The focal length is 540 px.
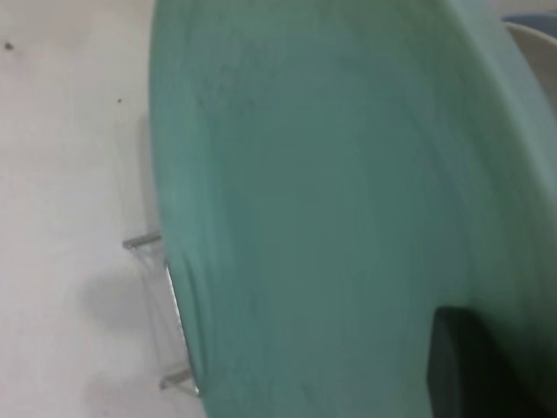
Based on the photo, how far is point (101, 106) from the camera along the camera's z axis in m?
0.328

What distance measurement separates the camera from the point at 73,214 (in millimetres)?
315

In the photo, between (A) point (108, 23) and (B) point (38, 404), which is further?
(A) point (108, 23)

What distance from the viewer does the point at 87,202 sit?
1.046 feet

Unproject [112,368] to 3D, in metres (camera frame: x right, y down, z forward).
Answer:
(-0.096, 0.093, 0.313)

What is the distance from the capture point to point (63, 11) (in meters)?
0.327

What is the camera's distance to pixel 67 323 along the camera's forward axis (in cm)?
30.8

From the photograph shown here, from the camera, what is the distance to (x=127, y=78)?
336 millimetres

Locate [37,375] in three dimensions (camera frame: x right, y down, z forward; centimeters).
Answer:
(-13.3, 9.2, 29.9)

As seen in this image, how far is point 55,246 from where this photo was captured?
12.20 inches

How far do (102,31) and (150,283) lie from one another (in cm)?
15.8

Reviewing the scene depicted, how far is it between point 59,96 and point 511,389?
30.1 cm

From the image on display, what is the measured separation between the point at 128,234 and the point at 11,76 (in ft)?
0.368

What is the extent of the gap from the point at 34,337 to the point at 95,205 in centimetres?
8.1

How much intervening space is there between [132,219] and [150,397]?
0.348 feet

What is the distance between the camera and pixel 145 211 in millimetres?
330

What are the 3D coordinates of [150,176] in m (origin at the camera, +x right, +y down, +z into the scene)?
(-0.079, -0.020, 0.333)

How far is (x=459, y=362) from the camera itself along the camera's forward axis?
10.0 cm

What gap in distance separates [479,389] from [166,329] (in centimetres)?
26.0
